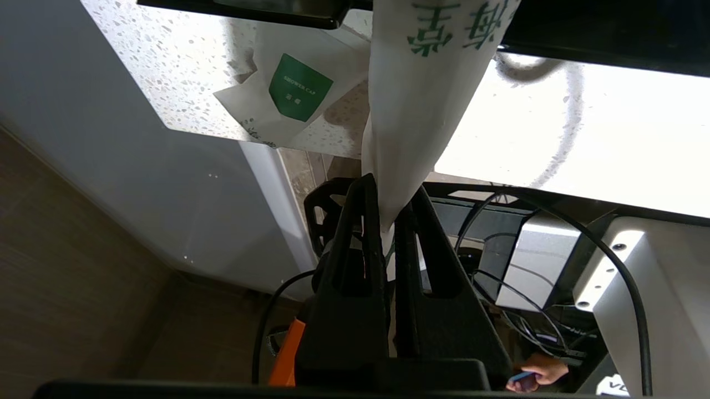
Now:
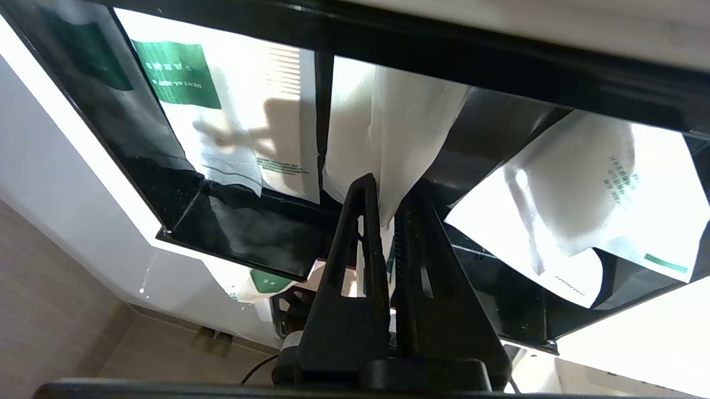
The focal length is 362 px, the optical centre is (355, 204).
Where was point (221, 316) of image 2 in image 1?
[264, 276]
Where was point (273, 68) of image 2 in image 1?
out of view
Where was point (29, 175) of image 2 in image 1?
[70, 138]
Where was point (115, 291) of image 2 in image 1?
[163, 258]
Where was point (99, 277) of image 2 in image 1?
[147, 244]
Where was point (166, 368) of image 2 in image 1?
[217, 332]
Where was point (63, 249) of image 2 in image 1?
[111, 217]
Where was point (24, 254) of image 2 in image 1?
[76, 221]
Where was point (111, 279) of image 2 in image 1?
[158, 245]
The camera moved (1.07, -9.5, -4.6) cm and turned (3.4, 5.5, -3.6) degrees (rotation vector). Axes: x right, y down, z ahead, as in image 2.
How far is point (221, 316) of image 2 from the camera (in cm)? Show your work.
Same point in image 1: (264, 276)
Lens distortion: small
Without the rotation = (264, 276) rotated by (-3.4, -5.5, 3.6) degrees = (219, 294)
Parallax in y = 294 − 316 = -22 px
Pixels from centre = 294 − 204 = 90 px
Depth = (focal length × move down − pixels from centre × move ahead) ÷ parallax = (362 × (-9.5) − 90 × (-4.6)) ÷ (-22) = (-3439 − (-414)) ÷ (-22) = -3025 ÷ (-22) = 137.5 cm
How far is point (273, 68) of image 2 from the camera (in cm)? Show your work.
Same point in image 1: out of view, so can't triangulate
Estimated depth ≈ 12.3 cm
